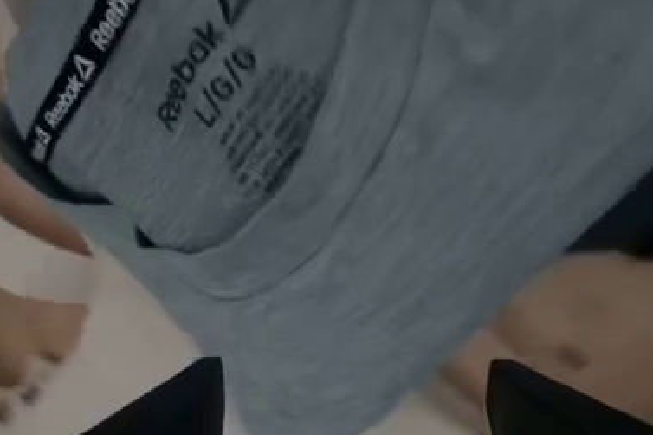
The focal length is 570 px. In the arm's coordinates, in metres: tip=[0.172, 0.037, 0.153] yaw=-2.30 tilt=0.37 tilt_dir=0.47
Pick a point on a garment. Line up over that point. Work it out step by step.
Garment: at (517, 82)
Spot straight below the gripper: (415, 306)
Error right in the image ≈ 0.023 m
Error up in the image ≈ 0.060 m
Image right, in the arm's axes = (cos(yaw), sin(yaw)) = (cos(-2.30), sin(-2.30)) = (-0.666, -0.746)
Image up, in the arm's axes = (-sin(yaw), cos(yaw)) = (0.746, -0.666)
Move = error right × image right + error up × image up = 0.023 × (-0.666, -0.746) + 0.060 × (0.746, -0.666) = (0.029, -0.057) m
New position = tip + move = (0.172, 0.037) + (0.029, -0.057) = (0.201, -0.020) m
Distance to move = √(0.029² + (-0.057)²) = 0.064 m
Lined up already (within 0.02 m)? 0.064 ≥ 0.02, so no
